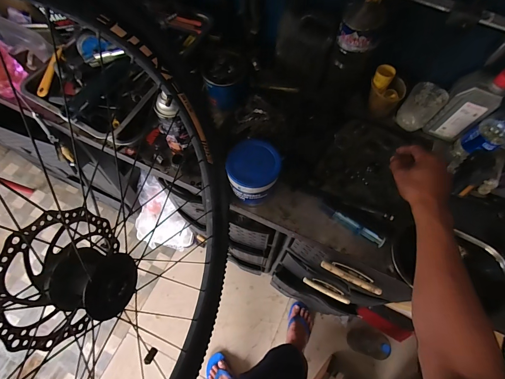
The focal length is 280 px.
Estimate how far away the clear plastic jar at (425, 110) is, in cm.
63.3
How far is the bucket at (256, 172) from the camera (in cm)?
55.2
